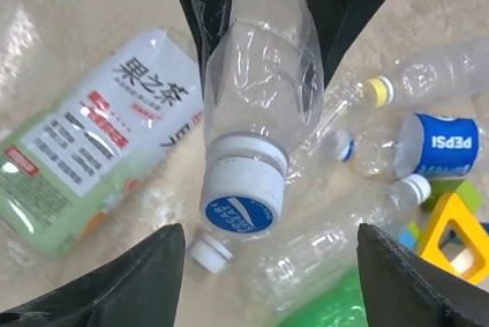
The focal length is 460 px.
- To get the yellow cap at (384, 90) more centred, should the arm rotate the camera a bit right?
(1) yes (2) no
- 1
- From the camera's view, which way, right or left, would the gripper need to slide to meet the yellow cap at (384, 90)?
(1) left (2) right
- 2
